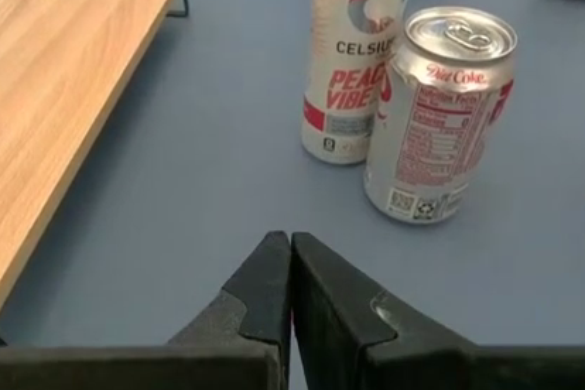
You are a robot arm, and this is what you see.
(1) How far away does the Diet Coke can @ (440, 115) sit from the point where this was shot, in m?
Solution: 0.230m
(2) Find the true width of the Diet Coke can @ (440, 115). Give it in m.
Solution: 0.059m
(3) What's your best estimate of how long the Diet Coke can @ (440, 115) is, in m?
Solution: 0.129m
